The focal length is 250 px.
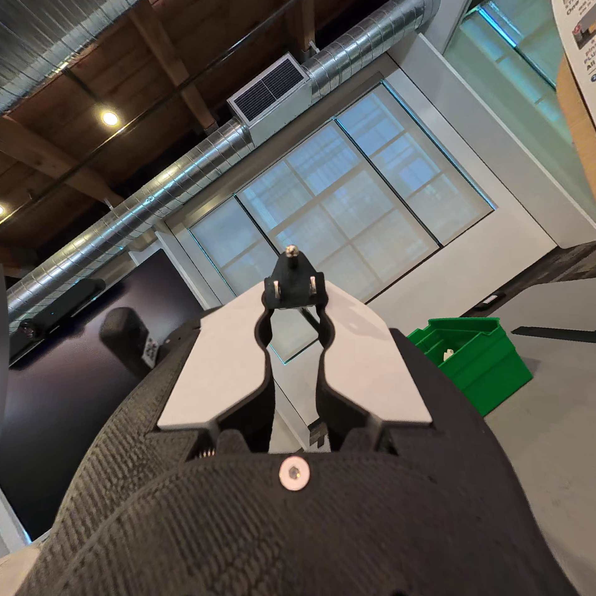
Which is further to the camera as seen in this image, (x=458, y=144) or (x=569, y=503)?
(x=458, y=144)

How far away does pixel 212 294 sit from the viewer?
2.990 meters

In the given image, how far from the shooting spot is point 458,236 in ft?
9.346

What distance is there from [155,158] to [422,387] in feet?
11.466

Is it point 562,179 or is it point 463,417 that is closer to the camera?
point 463,417

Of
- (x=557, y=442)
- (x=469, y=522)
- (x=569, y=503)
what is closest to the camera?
(x=469, y=522)

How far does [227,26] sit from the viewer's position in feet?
7.226

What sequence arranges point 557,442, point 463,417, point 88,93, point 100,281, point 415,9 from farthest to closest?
point 415,9
point 88,93
point 100,281
point 557,442
point 463,417

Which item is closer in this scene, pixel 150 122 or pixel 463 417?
pixel 463 417

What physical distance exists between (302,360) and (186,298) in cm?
173.0

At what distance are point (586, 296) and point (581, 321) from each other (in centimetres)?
9.0

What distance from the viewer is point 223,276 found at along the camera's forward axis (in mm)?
3082

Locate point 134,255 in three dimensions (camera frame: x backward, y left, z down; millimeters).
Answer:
(-2698, 1753, -456)

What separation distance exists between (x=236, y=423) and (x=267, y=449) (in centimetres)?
36.0

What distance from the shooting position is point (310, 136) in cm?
312.8

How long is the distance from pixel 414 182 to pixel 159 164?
291.9 cm

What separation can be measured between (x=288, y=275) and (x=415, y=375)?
6.3 cm

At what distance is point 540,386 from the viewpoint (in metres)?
0.350

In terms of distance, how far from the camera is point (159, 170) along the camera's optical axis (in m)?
2.820

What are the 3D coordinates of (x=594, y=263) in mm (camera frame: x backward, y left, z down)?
(-2033, -2396, -280)

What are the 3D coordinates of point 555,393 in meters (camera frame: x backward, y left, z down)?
(-0.327, -0.335, 0.124)

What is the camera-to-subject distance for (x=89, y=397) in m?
1.458

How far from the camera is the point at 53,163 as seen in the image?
6.520ft
